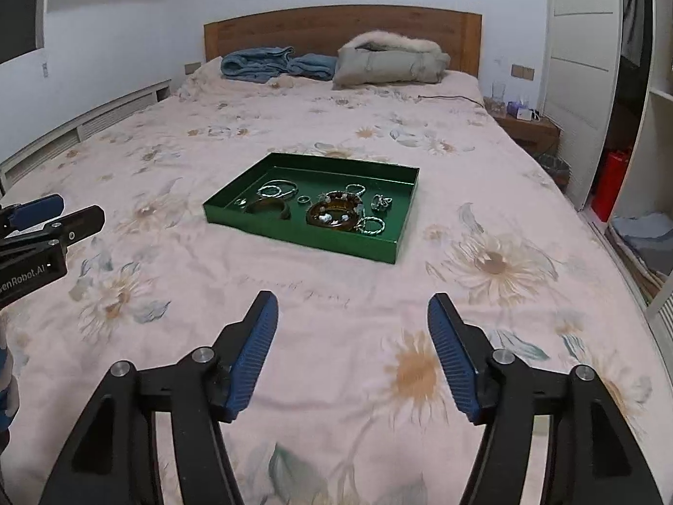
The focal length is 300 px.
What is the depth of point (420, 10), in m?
1.43
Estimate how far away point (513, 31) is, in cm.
140.3
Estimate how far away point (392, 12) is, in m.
1.47
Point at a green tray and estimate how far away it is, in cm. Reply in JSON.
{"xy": [317, 175], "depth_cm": 55.9}
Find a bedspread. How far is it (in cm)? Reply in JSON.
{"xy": [352, 425], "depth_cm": 19.7}
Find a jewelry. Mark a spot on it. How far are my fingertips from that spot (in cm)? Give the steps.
Where the fingertips would meet: at (355, 301), depth ≈ 12.9 cm
Jewelry: at (374, 219), depth ≈ 43.4 cm
Ahead = object depth - fingertip depth = 43.4 - 12.9 = 30.5 cm
Right of the fingertips ≈ 3.0 cm
Down from the fingertips ≈ -3.5 cm
Straight-line distance = sqrt(ahead^2 + right^2 + down^2) = sqrt(30.5^2 + 3.0^2 + (-3.5)^2) = 30.8 cm
